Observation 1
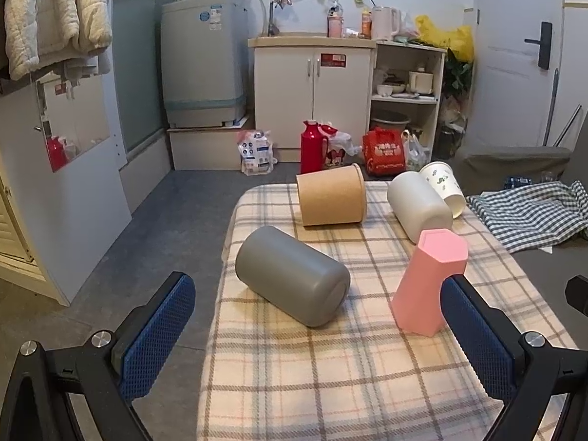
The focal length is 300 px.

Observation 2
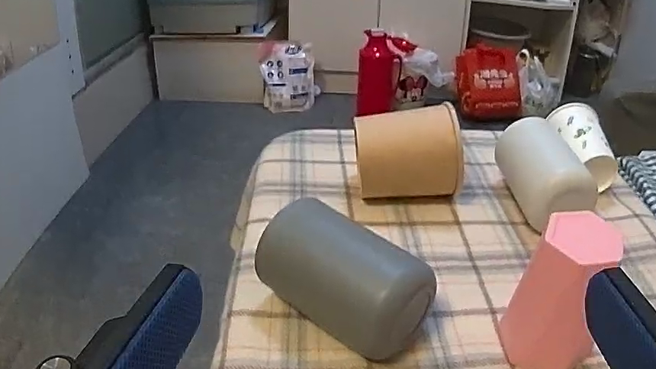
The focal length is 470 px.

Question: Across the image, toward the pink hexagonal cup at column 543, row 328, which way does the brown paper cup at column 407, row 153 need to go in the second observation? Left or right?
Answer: Right.

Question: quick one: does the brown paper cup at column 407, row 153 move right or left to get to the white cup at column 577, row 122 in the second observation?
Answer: Right.

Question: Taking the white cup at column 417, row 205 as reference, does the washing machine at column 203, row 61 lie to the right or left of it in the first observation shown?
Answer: Left.

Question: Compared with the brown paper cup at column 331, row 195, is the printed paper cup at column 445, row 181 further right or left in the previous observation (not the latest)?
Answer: Right.

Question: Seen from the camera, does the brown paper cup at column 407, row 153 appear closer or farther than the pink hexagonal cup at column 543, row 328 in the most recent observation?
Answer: Farther.

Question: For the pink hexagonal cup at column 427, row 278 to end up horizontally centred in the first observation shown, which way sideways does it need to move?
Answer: Left.

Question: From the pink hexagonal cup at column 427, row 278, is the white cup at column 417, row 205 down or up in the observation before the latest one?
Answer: Up.

